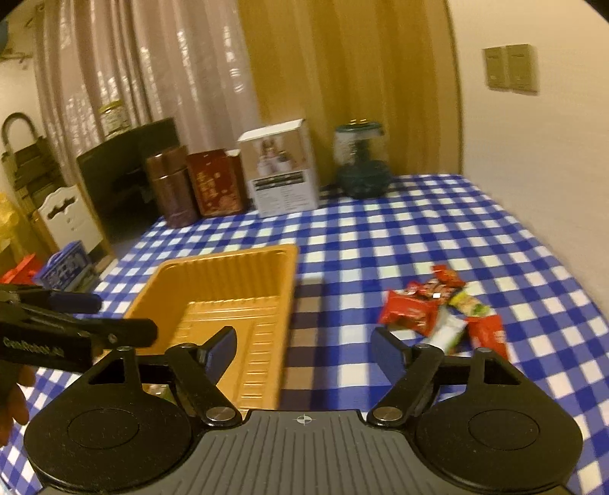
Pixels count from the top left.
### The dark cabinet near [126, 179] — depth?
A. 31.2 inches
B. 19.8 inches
A. 31.2 inches

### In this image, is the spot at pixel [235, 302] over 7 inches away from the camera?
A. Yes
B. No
A. Yes

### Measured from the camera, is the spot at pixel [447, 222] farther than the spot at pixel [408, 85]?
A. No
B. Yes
A. No

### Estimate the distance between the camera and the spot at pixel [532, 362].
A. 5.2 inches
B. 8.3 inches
B. 8.3 inches

